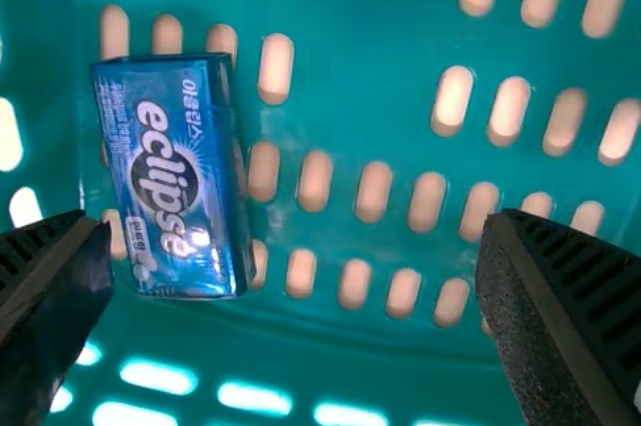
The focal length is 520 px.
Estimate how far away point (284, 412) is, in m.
0.174
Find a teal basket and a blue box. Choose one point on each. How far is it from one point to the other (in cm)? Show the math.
Teal basket: pixel (469, 44), depth ~ 15.5 cm
Blue box: pixel (167, 118), depth ~ 15.0 cm
Gap across the image ~ 9.2 cm
Depth gap = 15.5 - 15.0 = 0.5 cm
Distance = sqrt(gap across the image**2 + depth gap**2) = sqrt(9.2**2 + 0.5**2) = 9.2 cm
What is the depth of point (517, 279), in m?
0.095
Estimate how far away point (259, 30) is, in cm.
16.0
